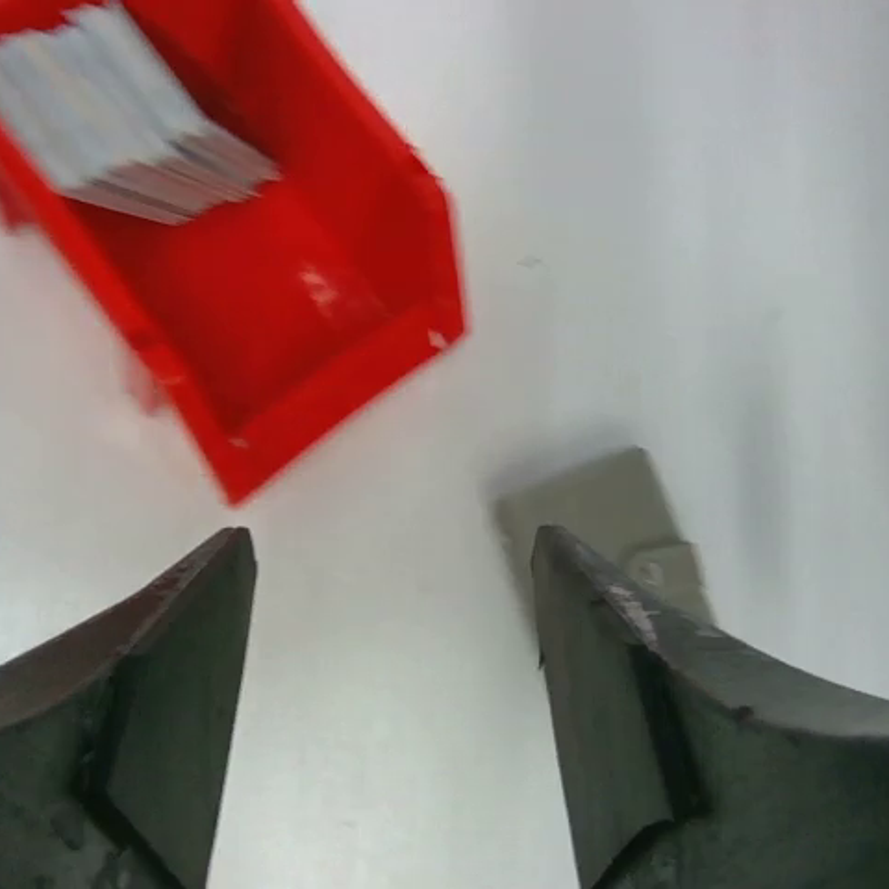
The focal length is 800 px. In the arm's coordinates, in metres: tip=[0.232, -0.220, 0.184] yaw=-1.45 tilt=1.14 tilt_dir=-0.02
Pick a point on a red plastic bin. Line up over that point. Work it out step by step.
Red plastic bin: at (278, 304)
Where the gripper would land: (265, 595)
Error right in the image ≈ 0.000 m
Error up in the image ≈ 0.119 m
Image right, in the arm's axes = (cos(yaw), sin(yaw)) = (cos(-1.45), sin(-1.45)) = (0.121, -0.993)
Image up, in the arm's axes = (-sin(yaw), cos(yaw)) = (0.993, 0.121)
Move = error right × image right + error up × image up = 0.000 × (0.121, -0.993) + 0.119 × (0.993, 0.121) = (0.118, 0.014) m
Goal = tip + move = (0.232, -0.220) + (0.118, 0.014) = (0.350, -0.206) m
Length of the move = √(0.118² + 0.014²) = 0.119 m
Lined up before moving (within 0.02 m)? 0.119 ≥ 0.02, so no
